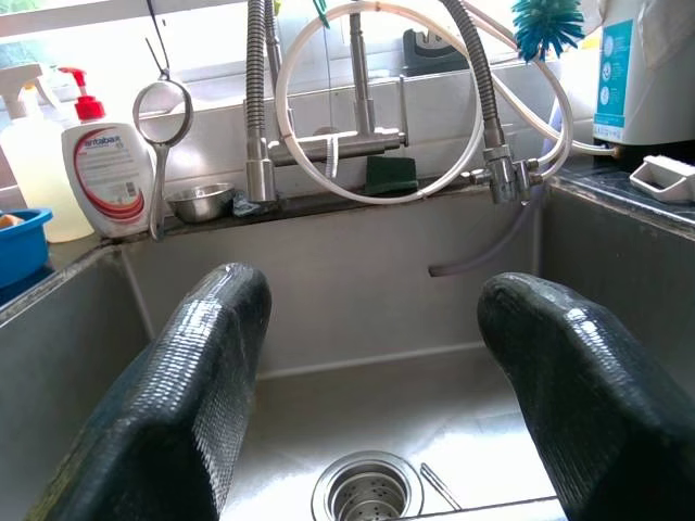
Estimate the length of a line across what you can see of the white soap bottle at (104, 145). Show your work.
Physical span: about 15.8 cm
Edge pixels: (93, 96), (125, 234)
Apparent span = sqrt((125 - 93)^2 + (234 - 96)^2) = 142 px
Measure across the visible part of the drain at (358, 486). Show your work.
Physical span: about 10.3 cm
Edge pixels: (316, 486), (421, 486)
Apparent span = 421 - 316 = 105 px
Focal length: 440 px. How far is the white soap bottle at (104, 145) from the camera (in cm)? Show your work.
Depth = focal length * physical span / apparent span = 440 * 15.8 / 142 = 49.0 cm
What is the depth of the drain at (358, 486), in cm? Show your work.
Depth = focal length * physical span / apparent span = 440 * 10.3 / 105 = 43.2 cm
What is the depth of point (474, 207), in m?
0.530
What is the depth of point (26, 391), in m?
0.353
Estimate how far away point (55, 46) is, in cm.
52.5
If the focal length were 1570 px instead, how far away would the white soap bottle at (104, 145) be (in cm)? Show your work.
Depth = focal length * physical span / apparent span = 1570 * 15.8 / 142 = 174.7 cm
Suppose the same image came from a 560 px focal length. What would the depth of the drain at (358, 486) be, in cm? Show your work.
Depth = focal length * physical span / apparent span = 560 * 10.3 / 105 = 54.9 cm
